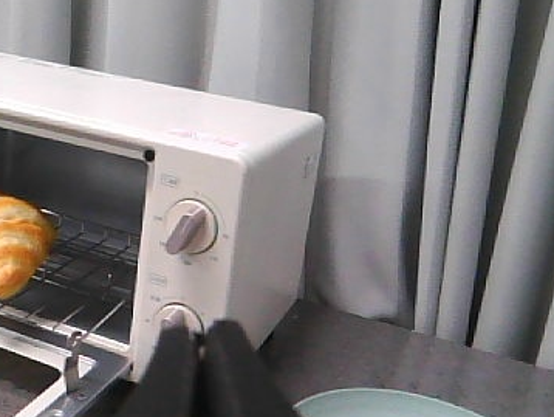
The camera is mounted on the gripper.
[INFO] the point at 198,301 depth from viewpoint: 50.5 cm
[INFO] the point at 311,126 depth from viewpoint: 62.0 cm
[INFO] the point at 178,369 depth from viewpoint: 9.6 cm
[INFO] the point at 432,276 depth from viewpoint: 76.4 cm
[INFO] the point at 517,96 depth from viewpoint: 72.9 cm
[INFO] the point at 489,92 depth from viewpoint: 71.0 cm
[INFO] the point at 551,37 observed depth: 69.2 cm
